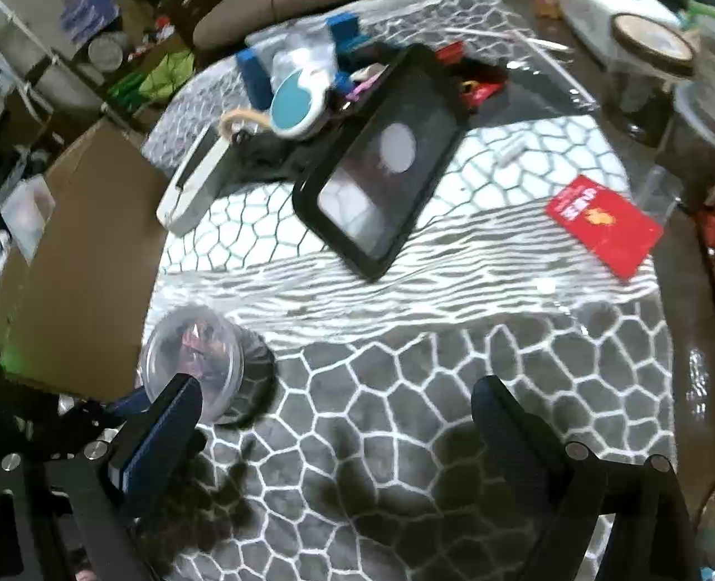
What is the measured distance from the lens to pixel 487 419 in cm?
10.1

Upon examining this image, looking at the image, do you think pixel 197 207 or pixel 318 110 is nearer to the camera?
pixel 318 110

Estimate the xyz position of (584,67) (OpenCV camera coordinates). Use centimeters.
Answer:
(27.2, -25.5, 27.3)

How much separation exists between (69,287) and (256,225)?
0.644 feet

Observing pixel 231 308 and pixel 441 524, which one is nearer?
pixel 441 524

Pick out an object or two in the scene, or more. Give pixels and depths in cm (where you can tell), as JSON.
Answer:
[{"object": "white appliance", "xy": [616, 7]}, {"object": "black tray", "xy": [382, 158], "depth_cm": 22.7}, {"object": "red card", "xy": [604, 221], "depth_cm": 20.4}, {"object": "cloth", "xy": [393, 425], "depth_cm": 21.0}]

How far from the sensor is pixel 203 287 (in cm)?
31.3

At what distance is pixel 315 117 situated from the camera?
0.271 m

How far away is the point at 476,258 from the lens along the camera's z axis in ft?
0.769

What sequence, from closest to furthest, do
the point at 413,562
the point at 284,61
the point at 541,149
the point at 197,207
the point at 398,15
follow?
1. the point at 413,562
2. the point at 541,149
3. the point at 284,61
4. the point at 197,207
5. the point at 398,15

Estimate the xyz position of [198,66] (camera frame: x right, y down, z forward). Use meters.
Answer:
(-0.659, -0.954, 1.118)

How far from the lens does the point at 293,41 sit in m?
0.270

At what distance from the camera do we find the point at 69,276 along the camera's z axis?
9.24 inches

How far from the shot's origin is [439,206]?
262 mm

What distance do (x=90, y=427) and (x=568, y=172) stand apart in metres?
0.419

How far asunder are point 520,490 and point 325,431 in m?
0.167

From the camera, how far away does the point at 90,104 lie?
3.488 ft

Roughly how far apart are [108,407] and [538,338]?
1.000 ft
